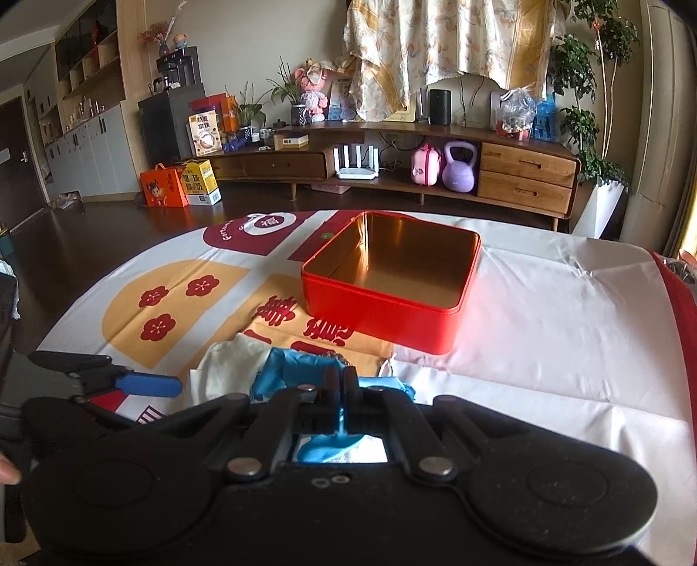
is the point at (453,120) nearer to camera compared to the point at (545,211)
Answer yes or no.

no

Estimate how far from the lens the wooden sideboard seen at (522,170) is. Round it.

That's 1.3 m.

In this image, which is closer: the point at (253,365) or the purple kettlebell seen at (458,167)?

The point at (253,365), it seems.

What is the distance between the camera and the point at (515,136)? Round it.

1.3 m, roughly.

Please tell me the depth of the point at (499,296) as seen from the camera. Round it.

That's 0.4 m.

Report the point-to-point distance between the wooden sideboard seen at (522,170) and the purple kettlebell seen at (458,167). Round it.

About 0.3 m, straight-line.

